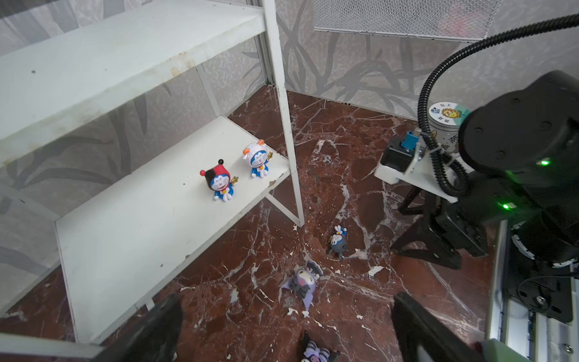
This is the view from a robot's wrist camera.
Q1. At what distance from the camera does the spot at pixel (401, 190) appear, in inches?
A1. Roughly 17.9in

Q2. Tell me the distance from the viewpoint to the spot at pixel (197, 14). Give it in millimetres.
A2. Roughly 210mm

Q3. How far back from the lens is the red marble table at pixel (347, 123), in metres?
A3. Roughly 0.603m

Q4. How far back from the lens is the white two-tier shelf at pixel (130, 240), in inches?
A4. Roughly 10.7in

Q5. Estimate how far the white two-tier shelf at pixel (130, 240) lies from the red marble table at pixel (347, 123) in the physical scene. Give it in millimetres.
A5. Roughly 537mm

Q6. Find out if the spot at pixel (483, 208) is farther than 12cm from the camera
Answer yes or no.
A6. Yes

